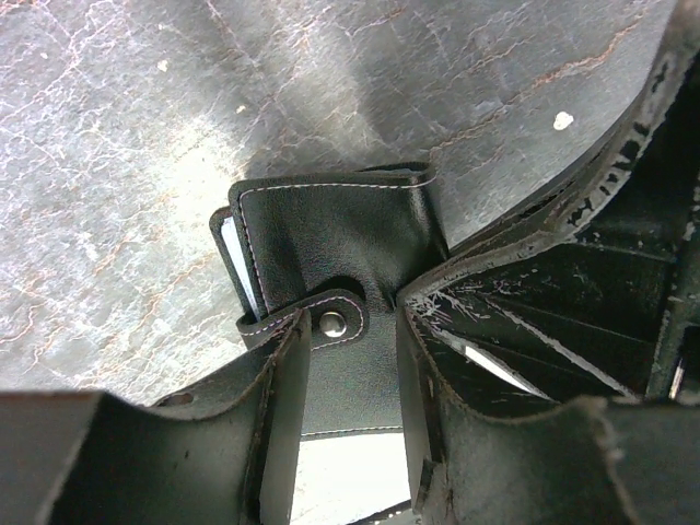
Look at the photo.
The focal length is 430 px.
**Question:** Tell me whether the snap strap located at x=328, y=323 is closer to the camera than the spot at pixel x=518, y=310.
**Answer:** no

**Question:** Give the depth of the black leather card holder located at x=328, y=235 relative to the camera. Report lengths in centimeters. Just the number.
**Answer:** 13.6

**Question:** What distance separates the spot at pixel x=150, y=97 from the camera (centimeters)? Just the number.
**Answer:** 13.5

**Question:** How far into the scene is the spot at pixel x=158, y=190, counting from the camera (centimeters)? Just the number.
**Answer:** 14.6

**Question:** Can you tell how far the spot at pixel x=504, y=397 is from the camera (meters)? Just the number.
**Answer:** 0.073

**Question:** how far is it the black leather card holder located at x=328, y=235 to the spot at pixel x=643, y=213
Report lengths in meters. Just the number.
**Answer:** 0.087

